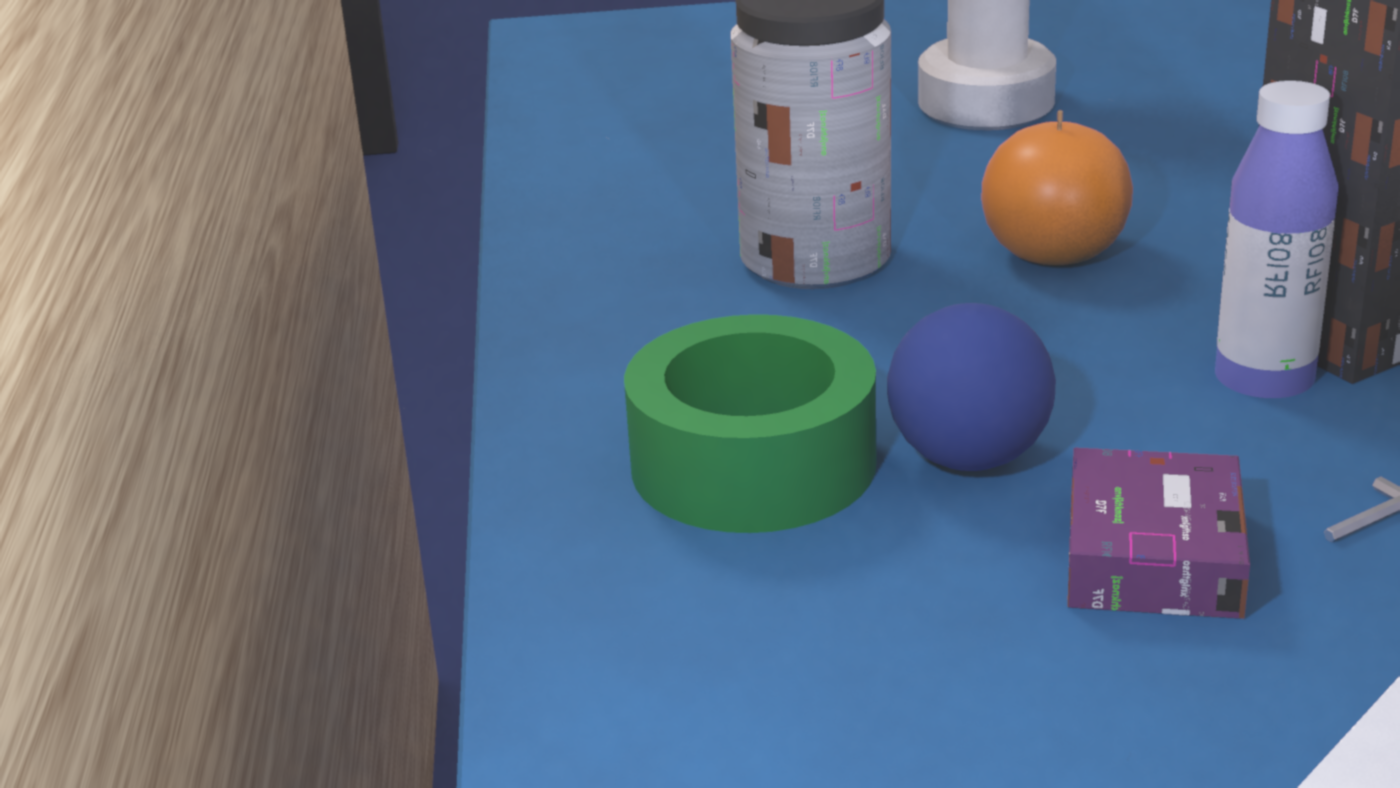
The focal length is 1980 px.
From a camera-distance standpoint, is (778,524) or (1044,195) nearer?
(778,524)

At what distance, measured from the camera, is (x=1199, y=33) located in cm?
136.0

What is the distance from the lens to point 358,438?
1354 mm

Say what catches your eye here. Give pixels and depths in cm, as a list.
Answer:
- box (1158, 533): 79.1 cm
- bottle (1278, 247): 89.3 cm

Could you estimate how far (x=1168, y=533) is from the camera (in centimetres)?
79.0

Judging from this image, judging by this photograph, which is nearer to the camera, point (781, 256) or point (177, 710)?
point (177, 710)

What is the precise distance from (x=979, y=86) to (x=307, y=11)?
0.43m

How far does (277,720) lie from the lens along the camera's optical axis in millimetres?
965

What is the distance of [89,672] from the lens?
2.099ft

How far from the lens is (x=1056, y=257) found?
103.8 centimetres

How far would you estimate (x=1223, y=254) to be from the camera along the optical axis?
41.91 inches

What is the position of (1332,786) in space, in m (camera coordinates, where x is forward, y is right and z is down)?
(0.617, 0.197, 0.122)

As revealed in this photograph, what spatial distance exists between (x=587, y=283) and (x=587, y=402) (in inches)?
5.10

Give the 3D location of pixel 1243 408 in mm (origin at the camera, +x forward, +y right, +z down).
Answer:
(924, 254, 7)

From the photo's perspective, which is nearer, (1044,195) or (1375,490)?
(1375,490)

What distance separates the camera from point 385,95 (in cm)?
278.7

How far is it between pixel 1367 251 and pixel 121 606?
0.57 meters

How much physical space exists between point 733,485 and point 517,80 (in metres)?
0.58
